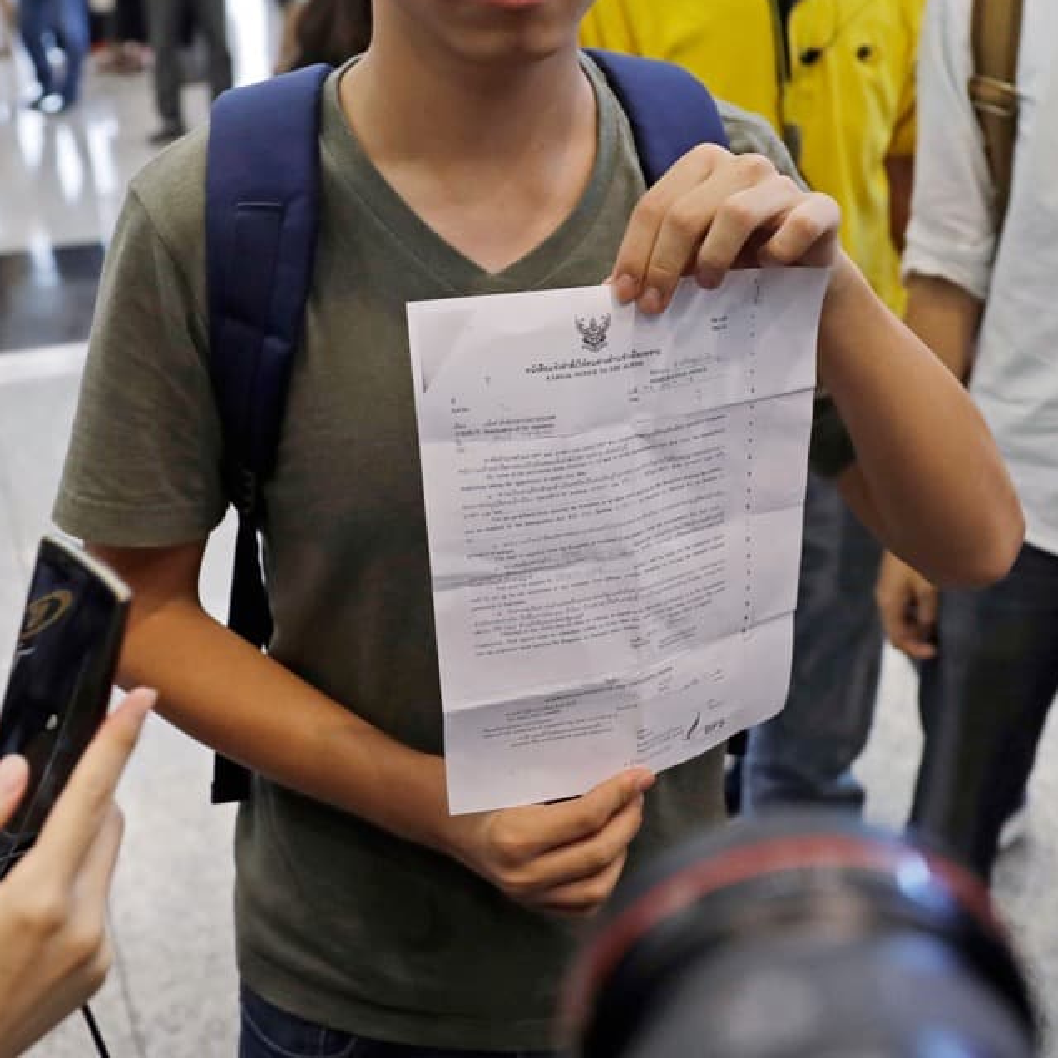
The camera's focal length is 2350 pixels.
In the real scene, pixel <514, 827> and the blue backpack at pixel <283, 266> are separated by 28.1 centimetres, point to point.
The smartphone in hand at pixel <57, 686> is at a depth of 90.6 centimetres.
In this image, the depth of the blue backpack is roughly 110.7 centimetres.
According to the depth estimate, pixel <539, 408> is 102.7 centimetres from the camera.
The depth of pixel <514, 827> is 107.4 centimetres.
